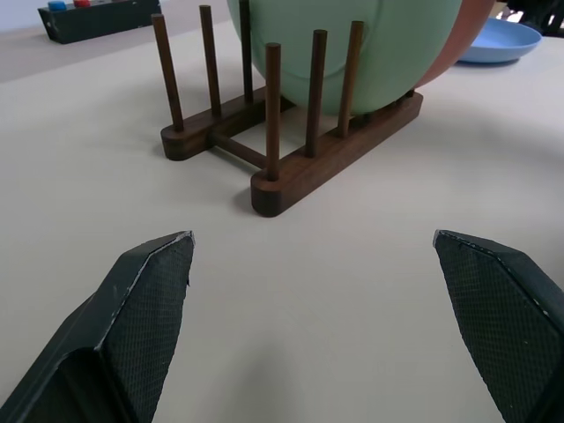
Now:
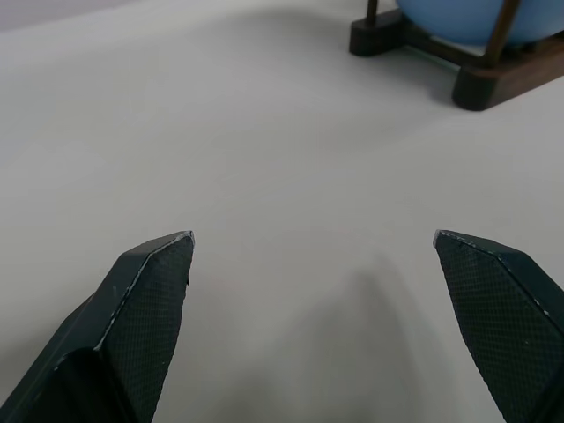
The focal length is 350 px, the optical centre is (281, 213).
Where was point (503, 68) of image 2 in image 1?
[304, 162]
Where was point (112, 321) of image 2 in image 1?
on the gripper
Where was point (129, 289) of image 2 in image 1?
on the gripper
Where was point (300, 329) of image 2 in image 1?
out of view
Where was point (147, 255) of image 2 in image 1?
on the gripper
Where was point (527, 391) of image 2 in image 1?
on the gripper
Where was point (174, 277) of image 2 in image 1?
on the gripper
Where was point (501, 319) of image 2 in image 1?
on the gripper
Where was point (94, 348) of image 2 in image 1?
on the gripper
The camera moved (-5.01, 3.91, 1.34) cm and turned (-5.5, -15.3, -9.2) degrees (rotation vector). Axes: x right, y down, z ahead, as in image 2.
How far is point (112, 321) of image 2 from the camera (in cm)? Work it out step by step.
Match in image 1: it moves with the camera, so can't triangulate
Estimated depth ≈ 5.9 cm
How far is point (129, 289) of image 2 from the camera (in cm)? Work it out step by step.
Match in image 1: it moves with the camera, so can't triangulate
Estimated depth ≈ 6.5 cm
